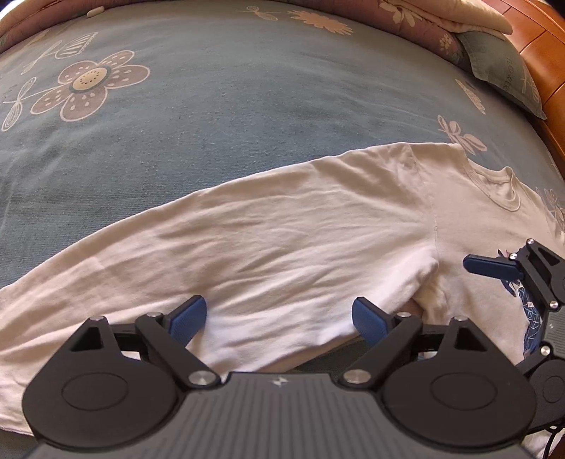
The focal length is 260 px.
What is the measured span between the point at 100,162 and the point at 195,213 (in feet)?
0.354

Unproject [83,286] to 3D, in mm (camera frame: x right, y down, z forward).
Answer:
(-127, 31, 133)

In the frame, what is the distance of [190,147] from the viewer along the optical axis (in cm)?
20.1

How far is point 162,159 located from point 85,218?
0.256ft

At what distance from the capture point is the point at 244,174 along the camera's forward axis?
198mm

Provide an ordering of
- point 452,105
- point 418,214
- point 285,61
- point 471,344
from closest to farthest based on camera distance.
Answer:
point 471,344 < point 418,214 < point 285,61 < point 452,105

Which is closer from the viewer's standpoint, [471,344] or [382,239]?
[471,344]

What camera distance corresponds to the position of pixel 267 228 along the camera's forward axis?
0.592 feet

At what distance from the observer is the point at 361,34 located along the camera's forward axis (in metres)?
0.448

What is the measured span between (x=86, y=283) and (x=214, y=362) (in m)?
0.097

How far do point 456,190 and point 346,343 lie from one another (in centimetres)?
22.8

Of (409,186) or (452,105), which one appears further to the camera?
(452,105)

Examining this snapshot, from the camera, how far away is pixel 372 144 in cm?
25.4

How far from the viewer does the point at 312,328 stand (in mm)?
155

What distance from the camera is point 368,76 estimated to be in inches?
13.08

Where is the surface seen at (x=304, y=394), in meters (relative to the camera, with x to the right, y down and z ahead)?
(0.006, 0.037, 0.054)

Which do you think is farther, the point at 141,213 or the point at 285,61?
the point at 285,61

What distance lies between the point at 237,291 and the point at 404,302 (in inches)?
4.54

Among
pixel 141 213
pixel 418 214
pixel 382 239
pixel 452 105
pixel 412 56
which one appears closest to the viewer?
pixel 141 213

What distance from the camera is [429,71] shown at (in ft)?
1.423

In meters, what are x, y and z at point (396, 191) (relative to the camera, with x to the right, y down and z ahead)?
(0.108, -0.044, 0.225)

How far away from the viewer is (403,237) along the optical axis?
0.206 m

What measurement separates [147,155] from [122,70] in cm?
18.2
